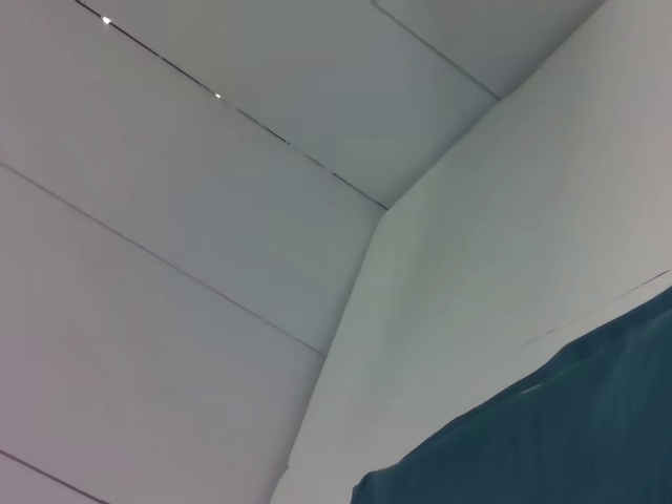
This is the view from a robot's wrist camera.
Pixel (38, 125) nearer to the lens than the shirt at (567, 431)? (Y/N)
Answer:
N.
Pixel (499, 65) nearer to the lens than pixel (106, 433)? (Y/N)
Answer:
N.
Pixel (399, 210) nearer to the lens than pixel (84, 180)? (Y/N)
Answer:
N.
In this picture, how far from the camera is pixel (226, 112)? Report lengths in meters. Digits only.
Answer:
1.364
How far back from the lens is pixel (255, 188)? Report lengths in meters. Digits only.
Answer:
1.301
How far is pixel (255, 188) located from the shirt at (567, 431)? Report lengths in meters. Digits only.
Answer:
0.937
